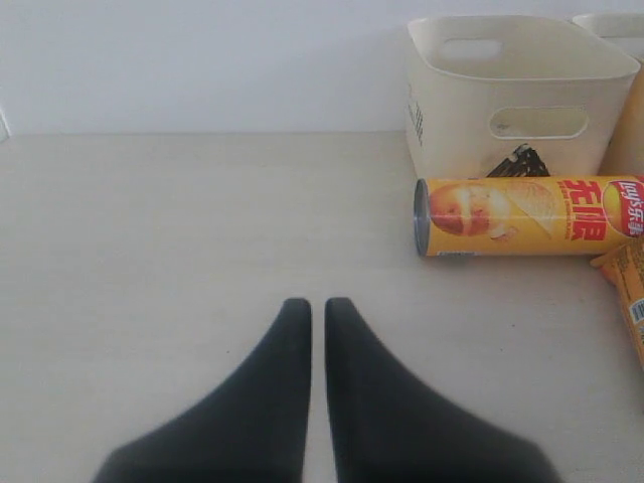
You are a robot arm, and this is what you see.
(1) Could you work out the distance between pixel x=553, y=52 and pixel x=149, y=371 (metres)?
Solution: Roughly 0.538 metres.
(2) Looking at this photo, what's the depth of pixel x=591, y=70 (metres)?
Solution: Roughly 0.502 metres.
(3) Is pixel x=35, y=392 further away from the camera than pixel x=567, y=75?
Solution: No.
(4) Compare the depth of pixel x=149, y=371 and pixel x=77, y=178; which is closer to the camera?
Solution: Pixel x=149, y=371.
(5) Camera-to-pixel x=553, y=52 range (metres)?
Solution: Roughly 0.574 metres.
